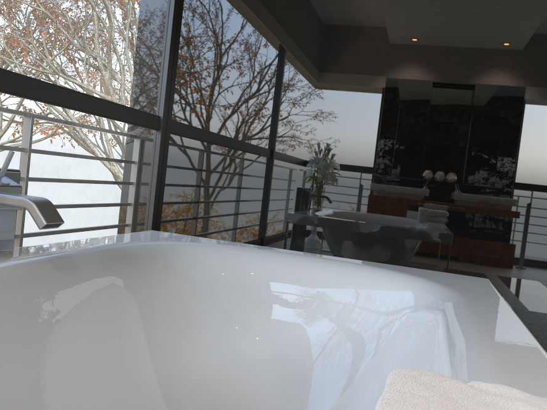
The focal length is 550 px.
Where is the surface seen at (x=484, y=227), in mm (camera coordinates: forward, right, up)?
(3048, 1177, -123)

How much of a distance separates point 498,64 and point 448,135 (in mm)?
465

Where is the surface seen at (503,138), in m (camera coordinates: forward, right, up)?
(3.01, 1.27, 0.37)

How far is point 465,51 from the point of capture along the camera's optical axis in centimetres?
306

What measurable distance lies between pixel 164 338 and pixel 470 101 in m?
2.18

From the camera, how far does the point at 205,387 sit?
177cm

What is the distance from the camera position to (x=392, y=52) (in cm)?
316

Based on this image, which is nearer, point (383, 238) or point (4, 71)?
point (4, 71)

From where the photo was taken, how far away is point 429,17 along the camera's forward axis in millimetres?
3106

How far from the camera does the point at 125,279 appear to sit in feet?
5.63

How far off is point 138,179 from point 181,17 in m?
3.80

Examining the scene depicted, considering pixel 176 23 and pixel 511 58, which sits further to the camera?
pixel 176 23

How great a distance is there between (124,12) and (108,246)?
15.4m

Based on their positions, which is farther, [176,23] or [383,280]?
[176,23]

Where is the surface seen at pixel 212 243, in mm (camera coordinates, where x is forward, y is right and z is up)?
(2065, -226, -145)

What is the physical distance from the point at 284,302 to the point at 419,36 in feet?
6.36

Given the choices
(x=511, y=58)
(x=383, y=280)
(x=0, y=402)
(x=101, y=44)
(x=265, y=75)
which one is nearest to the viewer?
(x=0, y=402)

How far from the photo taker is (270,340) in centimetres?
189

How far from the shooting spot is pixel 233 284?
1954 millimetres

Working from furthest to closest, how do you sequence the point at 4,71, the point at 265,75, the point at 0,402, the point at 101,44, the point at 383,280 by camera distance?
1. the point at 101,44
2. the point at 265,75
3. the point at 4,71
4. the point at 383,280
5. the point at 0,402

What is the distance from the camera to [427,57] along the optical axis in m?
3.11

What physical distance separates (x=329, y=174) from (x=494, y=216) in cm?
96

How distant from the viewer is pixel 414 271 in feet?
6.28
